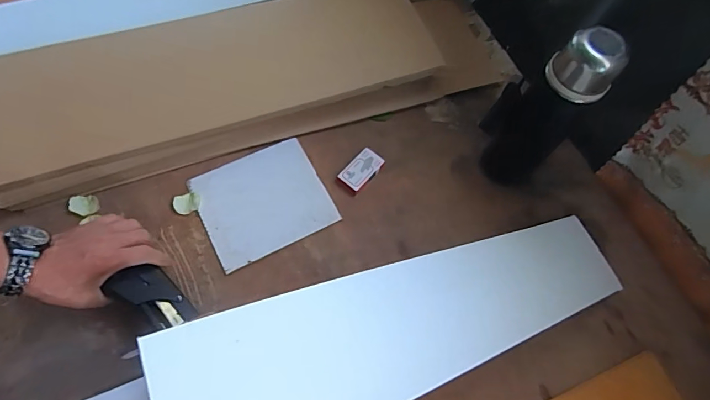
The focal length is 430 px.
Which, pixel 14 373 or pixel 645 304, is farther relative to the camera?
pixel 645 304

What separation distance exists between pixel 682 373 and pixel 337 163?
0.557 m

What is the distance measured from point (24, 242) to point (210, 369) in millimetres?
273

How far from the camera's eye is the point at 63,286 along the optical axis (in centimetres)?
44.8

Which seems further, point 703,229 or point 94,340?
point 703,229

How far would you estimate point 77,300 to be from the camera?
46.5 centimetres

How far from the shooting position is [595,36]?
1.479ft

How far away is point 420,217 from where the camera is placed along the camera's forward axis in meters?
0.621

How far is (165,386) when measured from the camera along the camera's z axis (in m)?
0.309

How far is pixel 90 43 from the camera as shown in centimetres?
60.7

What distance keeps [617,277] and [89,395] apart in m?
0.689

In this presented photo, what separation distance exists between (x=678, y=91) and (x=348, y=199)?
0.438m

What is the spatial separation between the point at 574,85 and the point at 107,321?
60.8cm

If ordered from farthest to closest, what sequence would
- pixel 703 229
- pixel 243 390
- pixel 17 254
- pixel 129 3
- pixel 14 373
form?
pixel 129 3 → pixel 703 229 → pixel 14 373 → pixel 17 254 → pixel 243 390

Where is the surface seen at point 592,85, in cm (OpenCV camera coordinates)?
(25.8, -12.4, 46.5)

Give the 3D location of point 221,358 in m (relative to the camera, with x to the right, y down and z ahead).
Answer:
(-0.103, 0.122, 0.329)

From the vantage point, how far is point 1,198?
52.9cm

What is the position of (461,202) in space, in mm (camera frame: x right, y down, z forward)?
(159, 3, 635)

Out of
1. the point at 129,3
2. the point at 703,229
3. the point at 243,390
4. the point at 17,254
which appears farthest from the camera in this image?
the point at 129,3

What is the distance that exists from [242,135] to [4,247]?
0.297m

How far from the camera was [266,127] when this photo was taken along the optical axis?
614mm

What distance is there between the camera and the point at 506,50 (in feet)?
2.552

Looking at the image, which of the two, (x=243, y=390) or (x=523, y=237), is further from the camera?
(x=523, y=237)
